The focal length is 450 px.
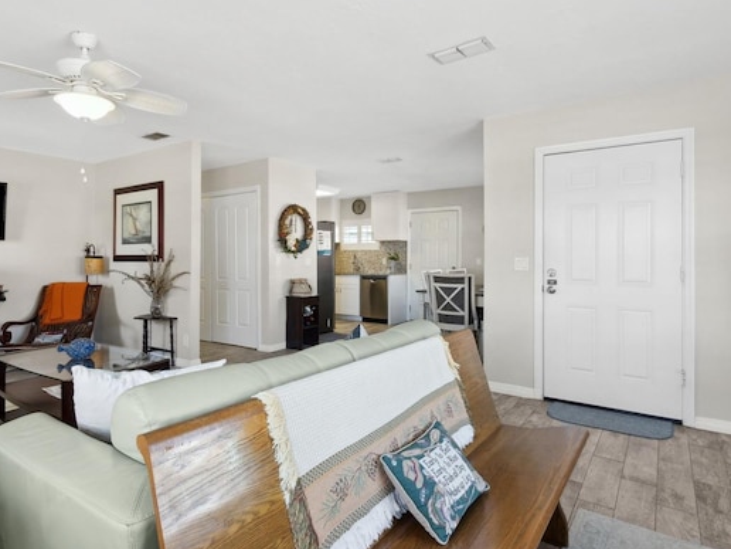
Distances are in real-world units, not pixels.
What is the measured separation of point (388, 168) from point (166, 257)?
10.2 ft

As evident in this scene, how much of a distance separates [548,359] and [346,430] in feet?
9.87

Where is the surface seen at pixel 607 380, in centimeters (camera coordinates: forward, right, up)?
(358, 182, -80)

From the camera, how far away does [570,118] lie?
3.66 meters

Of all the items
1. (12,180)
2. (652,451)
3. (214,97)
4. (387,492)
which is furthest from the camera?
(12,180)

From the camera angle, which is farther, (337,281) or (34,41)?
(337,281)

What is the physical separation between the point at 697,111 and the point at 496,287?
1.84 meters

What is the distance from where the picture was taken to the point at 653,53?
2812 millimetres

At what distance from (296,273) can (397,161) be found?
1936 mm

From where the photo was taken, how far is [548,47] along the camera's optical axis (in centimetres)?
272

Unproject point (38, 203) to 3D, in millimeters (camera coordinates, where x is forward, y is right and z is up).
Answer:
(5099, -3900, 845)

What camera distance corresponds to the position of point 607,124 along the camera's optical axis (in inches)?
139

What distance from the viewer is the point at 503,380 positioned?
398cm

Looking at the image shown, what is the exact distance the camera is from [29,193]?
197 inches

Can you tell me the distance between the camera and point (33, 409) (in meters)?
2.55

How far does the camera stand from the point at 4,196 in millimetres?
4733

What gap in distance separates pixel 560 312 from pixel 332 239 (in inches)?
154

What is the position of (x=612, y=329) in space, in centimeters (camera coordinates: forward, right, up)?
(355, 185, -41)

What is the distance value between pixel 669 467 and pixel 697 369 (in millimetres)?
968

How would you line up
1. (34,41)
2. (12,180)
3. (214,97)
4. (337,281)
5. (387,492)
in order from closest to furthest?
(387,492)
(34,41)
(214,97)
(12,180)
(337,281)

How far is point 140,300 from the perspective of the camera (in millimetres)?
5085

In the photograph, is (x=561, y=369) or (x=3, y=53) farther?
(x=561, y=369)
